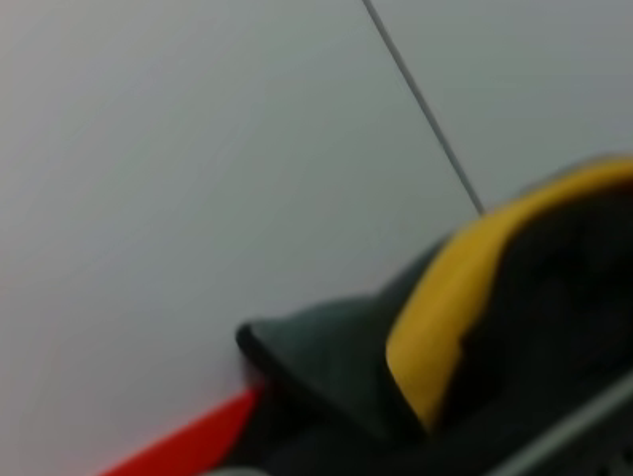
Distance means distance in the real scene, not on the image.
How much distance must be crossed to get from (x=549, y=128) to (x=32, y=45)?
30.7cm

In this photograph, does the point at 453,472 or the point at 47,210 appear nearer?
the point at 453,472

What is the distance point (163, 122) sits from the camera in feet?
1.576

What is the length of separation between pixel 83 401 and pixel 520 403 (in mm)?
217

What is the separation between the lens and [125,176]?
464 mm

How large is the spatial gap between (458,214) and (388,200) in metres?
0.045

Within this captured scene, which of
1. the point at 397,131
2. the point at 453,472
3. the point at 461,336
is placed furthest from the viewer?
the point at 397,131

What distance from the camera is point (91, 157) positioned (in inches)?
18.11

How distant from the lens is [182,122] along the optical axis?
48.5cm

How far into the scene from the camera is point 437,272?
1.369 ft

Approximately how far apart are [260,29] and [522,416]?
1.011ft

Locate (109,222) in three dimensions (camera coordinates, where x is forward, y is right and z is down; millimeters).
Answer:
(455, -96, -7)

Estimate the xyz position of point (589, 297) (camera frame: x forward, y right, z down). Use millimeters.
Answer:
(336, 95, 21)

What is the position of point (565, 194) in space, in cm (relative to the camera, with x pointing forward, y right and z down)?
(42.1, 10.9, -1.9)

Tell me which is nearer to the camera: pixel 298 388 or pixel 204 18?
pixel 298 388

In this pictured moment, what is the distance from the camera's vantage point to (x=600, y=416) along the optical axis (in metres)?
0.241

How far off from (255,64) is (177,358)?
16.2 centimetres

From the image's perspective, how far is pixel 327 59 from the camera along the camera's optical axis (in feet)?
1.751

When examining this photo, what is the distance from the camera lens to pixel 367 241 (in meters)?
0.512

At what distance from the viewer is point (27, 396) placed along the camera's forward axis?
424 millimetres

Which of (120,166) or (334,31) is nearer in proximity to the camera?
(120,166)

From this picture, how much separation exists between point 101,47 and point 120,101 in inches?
1.13

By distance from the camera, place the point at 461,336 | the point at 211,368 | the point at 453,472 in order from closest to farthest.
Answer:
the point at 453,472
the point at 461,336
the point at 211,368
